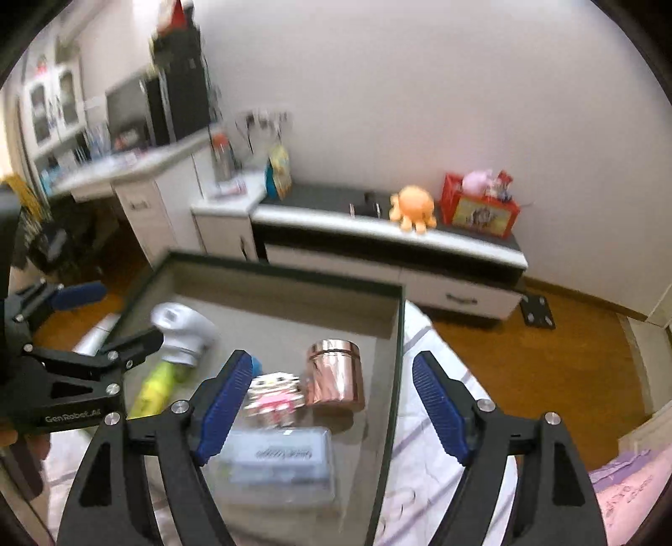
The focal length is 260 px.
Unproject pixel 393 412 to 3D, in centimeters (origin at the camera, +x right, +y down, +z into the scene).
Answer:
(4.4, 8.6, 16.1)

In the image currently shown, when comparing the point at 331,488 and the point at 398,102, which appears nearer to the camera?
the point at 331,488

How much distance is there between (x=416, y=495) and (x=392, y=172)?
1208 millimetres

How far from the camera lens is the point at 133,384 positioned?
20.9 cm

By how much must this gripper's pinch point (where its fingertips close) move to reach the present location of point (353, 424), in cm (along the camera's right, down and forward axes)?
(1.8, 8.1, 7.2)

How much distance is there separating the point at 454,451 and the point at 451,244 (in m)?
0.968

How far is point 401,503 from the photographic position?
0.151m

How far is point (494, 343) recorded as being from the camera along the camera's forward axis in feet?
3.458

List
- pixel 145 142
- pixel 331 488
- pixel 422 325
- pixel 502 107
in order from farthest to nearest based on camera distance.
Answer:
pixel 145 142, pixel 502 107, pixel 422 325, pixel 331 488

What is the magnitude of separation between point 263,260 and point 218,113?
0.817 metres

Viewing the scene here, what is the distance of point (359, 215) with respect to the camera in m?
1.001

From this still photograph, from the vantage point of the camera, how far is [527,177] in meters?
0.907

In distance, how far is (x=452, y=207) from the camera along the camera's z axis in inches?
37.27

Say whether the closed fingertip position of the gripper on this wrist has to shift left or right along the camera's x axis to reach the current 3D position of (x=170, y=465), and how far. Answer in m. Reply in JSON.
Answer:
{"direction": "left", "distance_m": 0.044}

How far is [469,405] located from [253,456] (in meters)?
0.153

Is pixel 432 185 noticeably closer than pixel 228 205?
No

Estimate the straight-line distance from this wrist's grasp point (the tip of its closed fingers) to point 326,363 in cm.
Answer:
7.0

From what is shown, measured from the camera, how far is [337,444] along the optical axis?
18.9 centimetres

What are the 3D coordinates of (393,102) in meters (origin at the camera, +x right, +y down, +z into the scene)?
(0.266, -0.780, 0.867)

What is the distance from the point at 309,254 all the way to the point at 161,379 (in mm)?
876

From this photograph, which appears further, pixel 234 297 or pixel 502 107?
pixel 502 107

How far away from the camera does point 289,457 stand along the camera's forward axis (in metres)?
0.154

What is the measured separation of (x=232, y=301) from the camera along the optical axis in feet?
0.949

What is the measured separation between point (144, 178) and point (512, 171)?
1.603 m

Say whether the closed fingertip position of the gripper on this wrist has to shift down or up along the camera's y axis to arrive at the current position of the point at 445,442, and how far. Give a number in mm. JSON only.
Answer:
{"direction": "down", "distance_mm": 17}

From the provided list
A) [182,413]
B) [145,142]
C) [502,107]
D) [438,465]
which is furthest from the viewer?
[145,142]

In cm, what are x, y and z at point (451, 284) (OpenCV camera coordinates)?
(49.3, -1.3, 97.8)
